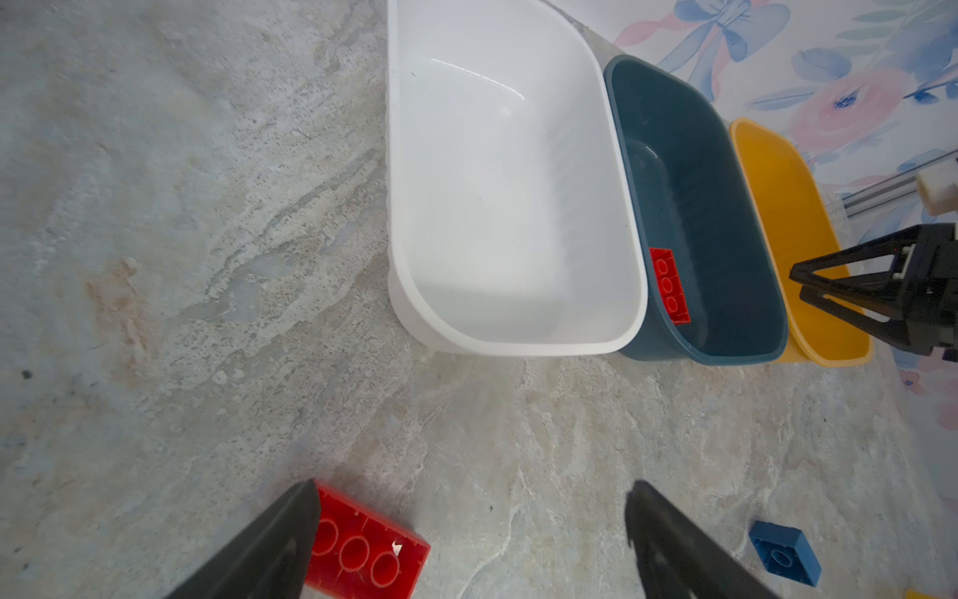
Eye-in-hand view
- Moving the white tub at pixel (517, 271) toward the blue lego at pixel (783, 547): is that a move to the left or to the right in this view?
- Right
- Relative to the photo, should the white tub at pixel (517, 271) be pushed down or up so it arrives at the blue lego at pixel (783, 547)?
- Down
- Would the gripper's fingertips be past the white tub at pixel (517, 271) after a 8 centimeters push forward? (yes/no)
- No
